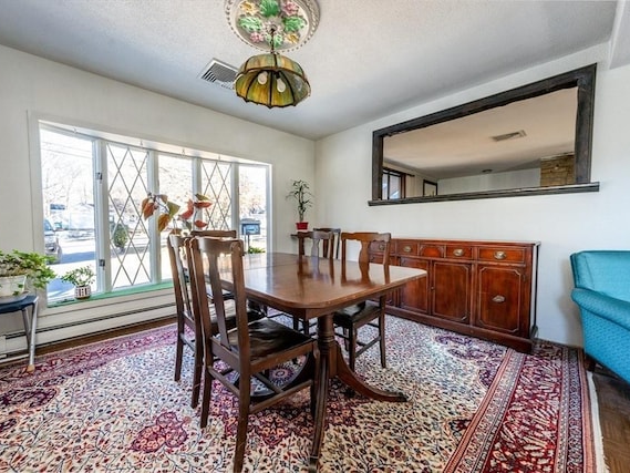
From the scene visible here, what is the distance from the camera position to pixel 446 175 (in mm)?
3160

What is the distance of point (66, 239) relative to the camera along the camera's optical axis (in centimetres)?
254

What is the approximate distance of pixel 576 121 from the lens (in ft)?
7.71

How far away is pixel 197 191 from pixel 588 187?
3919mm

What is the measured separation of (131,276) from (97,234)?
567mm

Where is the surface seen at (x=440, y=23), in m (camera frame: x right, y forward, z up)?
(0.87, 1.93, 1.49)

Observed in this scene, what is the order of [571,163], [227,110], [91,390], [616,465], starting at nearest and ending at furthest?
[616,465]
[91,390]
[571,163]
[227,110]

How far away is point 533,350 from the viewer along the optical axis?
2.31 meters

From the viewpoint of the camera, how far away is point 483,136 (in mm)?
2923

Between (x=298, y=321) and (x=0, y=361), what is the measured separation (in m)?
2.27

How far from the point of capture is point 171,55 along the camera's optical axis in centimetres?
219

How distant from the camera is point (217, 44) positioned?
6.78 feet

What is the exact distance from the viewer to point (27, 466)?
44.3 inches

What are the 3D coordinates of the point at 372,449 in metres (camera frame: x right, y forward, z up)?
(0.27, 1.30, -1.02)

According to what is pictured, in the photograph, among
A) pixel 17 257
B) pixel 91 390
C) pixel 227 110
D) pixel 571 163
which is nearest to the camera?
pixel 91 390

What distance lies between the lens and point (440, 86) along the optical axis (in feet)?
9.28

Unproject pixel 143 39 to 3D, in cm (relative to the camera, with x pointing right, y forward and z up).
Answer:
(-131, 198, 150)

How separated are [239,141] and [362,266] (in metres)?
2.56

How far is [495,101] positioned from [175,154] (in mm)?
3523

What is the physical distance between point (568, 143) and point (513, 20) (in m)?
1.15

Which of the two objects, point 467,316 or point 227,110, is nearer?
point 467,316

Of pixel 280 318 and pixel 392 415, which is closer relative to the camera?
pixel 392 415
